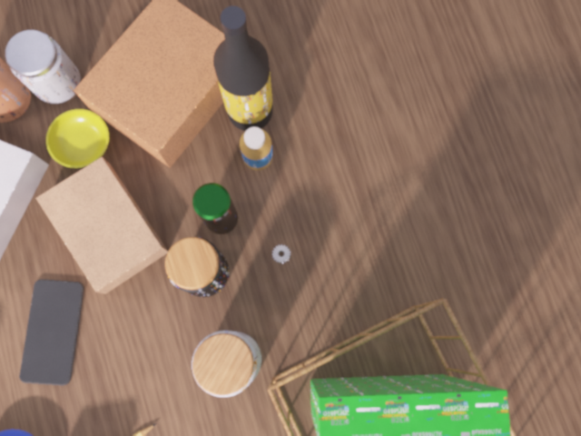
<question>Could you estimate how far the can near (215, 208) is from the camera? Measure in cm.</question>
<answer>85.8 cm.</answer>
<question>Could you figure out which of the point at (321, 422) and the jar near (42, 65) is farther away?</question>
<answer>The jar near (42, 65).</answer>
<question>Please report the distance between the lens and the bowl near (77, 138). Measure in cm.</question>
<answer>101.3 cm.</answer>
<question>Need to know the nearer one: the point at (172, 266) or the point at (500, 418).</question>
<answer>The point at (500, 418).</answer>
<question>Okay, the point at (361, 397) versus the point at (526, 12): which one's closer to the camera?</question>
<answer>The point at (361, 397).</answer>
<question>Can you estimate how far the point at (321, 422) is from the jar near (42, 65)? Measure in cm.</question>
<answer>65.4 cm.</answer>
